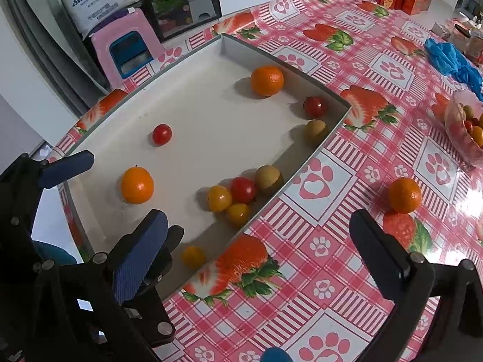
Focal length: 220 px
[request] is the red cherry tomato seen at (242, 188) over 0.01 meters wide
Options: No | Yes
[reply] Yes
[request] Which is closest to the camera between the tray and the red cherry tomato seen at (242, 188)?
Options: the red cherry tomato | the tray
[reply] the red cherry tomato
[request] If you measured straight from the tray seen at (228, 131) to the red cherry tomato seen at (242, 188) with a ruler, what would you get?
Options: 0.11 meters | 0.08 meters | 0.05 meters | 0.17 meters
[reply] 0.08 meters
